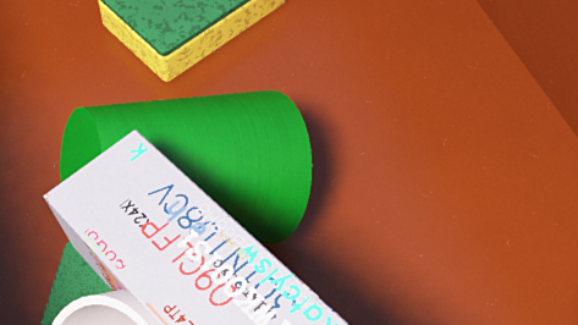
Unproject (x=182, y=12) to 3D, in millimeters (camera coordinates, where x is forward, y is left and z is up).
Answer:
(521, 62, 87)

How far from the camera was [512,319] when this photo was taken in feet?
1.50

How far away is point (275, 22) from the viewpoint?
0.56 m

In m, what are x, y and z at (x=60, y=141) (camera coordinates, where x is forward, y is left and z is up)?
(0.504, 0.130, 0.012)

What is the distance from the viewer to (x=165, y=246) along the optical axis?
1.063 ft

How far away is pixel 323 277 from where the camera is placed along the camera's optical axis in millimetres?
464

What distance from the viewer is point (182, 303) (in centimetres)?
30.8

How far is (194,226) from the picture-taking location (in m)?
0.33

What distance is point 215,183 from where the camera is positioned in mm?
404

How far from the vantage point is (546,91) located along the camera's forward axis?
21.02 inches

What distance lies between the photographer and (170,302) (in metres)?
0.31
